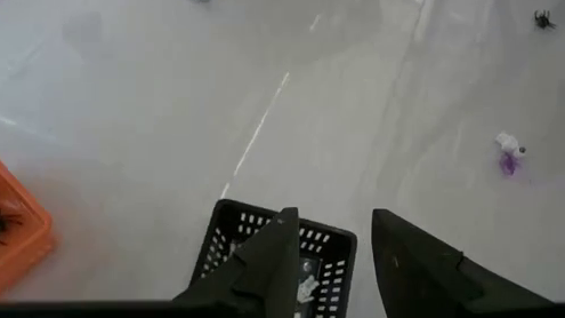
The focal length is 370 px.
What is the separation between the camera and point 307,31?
0.430 metres

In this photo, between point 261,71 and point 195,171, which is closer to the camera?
point 195,171

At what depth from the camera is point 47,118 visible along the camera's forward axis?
0.351 m

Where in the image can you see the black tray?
[333,251]

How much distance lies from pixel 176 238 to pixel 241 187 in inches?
2.84

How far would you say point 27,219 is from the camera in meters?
0.308

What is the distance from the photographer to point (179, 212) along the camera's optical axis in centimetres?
33.2

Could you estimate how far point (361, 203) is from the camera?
1.165 ft

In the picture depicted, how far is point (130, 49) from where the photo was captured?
39.1cm

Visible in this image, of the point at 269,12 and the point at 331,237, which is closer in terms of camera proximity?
the point at 331,237

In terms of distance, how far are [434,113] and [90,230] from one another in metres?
0.360

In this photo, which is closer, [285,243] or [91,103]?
[285,243]

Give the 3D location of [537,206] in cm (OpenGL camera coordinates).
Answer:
(27.2, -5.1, -37.7)

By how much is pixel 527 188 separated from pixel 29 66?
20.69 inches

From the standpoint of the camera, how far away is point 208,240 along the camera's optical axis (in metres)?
0.269

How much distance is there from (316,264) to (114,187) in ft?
0.625

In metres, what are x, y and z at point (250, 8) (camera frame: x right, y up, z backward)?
(-0.037, 0.175, -0.432)

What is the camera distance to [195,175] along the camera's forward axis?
1.136ft
